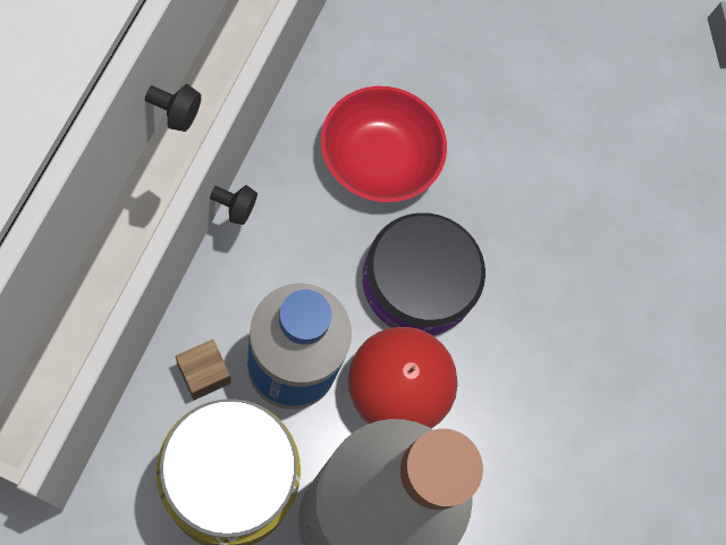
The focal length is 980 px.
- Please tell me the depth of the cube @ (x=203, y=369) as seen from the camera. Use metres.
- ~0.659 metres.
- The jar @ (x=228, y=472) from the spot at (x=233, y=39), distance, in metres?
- ~0.356 metres.
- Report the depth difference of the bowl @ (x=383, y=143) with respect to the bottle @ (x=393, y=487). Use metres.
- ~0.336 metres.
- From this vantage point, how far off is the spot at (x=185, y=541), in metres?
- ~0.650 metres.
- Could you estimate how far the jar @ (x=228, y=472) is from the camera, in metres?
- ~0.564 metres.
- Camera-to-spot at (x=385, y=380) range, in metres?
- ~0.635 metres.
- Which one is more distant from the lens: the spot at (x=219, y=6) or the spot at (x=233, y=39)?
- The spot at (x=233, y=39).
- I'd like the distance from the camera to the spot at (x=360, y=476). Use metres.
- ~0.461 metres.
